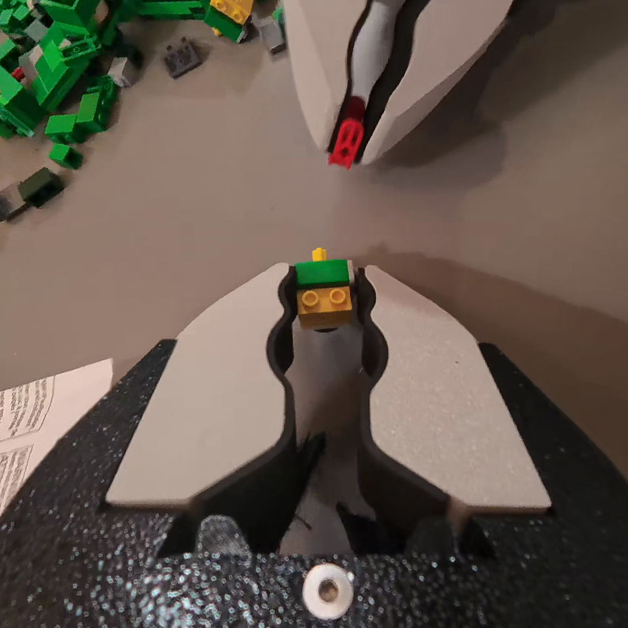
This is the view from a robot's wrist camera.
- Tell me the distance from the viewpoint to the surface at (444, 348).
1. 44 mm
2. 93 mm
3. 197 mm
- 2. 93 mm
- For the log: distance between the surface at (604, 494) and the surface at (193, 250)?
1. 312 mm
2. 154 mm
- 2. 154 mm
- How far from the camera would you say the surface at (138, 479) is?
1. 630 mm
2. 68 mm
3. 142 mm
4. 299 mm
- 2. 68 mm
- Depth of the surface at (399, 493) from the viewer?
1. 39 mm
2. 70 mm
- 2. 70 mm
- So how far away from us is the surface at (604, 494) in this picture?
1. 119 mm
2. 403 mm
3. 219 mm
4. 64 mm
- 4. 64 mm
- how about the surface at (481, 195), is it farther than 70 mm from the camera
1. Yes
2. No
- 1. Yes
